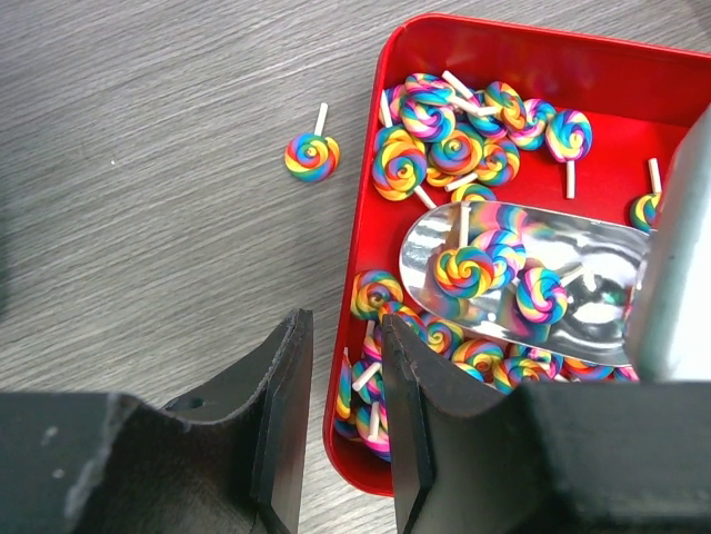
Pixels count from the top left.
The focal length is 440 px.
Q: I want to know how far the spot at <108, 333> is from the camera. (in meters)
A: 0.212 meters or so.
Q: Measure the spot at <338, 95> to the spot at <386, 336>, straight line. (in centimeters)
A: Somewhere around 14.7 centimeters.
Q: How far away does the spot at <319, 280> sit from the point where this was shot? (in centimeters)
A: The depth is 21.7 centimeters.
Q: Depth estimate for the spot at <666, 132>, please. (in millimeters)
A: Estimated at 224 millimeters.
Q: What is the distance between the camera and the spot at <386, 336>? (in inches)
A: That's 5.1 inches.
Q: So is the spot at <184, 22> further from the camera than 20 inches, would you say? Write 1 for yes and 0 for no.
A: 0
